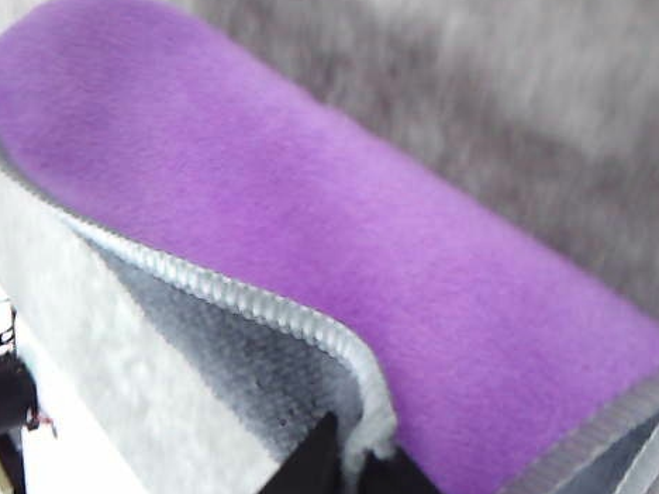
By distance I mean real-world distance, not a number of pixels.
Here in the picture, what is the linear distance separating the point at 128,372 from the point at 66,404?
0.158 m

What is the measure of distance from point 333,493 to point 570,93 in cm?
10.6

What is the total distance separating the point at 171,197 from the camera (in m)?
0.173

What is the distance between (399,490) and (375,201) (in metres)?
0.091

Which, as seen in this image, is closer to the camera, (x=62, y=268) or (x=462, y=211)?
(x=462, y=211)

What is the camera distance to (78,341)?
1.536 ft

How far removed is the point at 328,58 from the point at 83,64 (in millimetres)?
75

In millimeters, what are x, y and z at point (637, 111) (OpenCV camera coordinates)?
(66, -29, 138)

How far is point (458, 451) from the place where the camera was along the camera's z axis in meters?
0.121

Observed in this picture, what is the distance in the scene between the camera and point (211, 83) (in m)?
0.202

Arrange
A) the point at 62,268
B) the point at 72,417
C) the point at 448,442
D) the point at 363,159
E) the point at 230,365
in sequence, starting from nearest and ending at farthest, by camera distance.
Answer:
the point at 448,442 → the point at 230,365 → the point at 363,159 → the point at 62,268 → the point at 72,417

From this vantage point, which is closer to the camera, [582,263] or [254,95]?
[582,263]

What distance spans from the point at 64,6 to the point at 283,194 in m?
0.104

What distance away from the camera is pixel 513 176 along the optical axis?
0.536ft

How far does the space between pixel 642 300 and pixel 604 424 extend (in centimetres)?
3.6

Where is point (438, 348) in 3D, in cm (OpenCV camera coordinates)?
(2.4, 2.2, 13.6)

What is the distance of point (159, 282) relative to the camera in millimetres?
153

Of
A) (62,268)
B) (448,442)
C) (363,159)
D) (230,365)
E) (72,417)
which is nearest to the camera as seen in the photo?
(448,442)

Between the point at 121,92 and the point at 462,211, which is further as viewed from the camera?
the point at 121,92

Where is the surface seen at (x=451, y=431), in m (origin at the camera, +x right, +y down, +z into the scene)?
(0.024, 0.037, 0.124)

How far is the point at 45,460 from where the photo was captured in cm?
61.4

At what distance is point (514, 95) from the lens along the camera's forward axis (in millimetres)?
160

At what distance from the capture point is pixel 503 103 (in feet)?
0.534
